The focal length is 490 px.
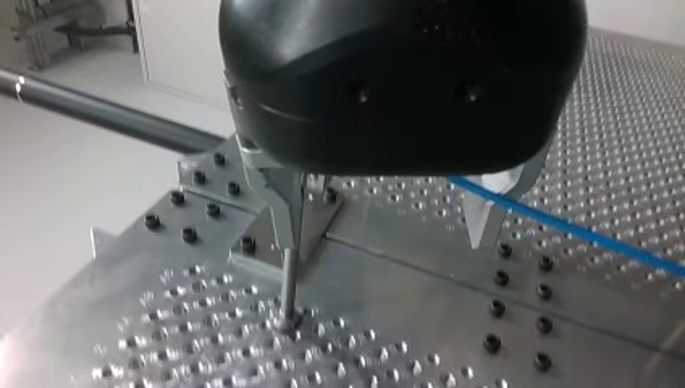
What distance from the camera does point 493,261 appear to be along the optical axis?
36.5 centimetres

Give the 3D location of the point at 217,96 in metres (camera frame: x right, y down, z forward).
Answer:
(-0.475, -0.411, 1.789)

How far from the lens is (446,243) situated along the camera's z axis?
37.3 centimetres

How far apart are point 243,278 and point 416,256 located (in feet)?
0.409

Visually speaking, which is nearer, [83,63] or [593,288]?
[593,288]

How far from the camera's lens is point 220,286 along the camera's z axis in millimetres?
314

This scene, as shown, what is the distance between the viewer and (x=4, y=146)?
59.70 inches

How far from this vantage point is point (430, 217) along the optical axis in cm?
39.5

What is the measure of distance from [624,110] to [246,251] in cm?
51.0

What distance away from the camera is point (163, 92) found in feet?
6.056

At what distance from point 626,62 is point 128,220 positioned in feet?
3.962

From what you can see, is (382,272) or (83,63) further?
(83,63)

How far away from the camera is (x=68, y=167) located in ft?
4.848

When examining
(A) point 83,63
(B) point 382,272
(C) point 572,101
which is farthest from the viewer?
(A) point 83,63

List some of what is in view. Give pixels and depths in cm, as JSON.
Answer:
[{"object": "post", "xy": [288, 283], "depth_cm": 27.6}]

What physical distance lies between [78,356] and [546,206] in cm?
36.6

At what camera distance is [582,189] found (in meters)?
0.454

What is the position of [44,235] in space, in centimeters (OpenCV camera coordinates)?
(-78.4, 6.7, 127.2)
